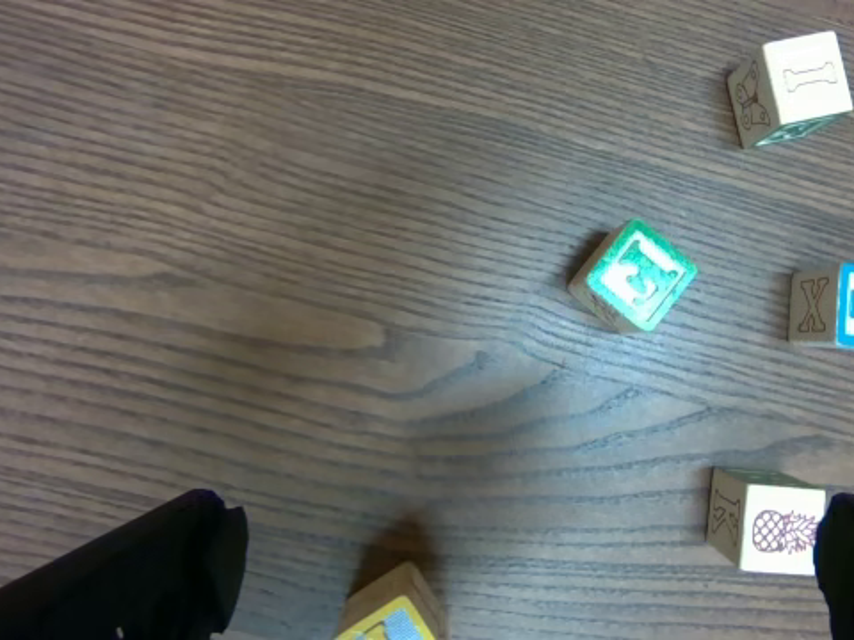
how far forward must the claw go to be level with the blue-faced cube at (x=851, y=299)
around 12.1 cm
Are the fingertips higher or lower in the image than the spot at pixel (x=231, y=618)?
higher
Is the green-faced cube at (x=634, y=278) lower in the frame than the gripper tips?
nope
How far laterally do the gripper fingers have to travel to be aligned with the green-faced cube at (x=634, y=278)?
4.4 cm right
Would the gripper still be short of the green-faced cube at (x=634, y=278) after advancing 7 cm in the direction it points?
yep
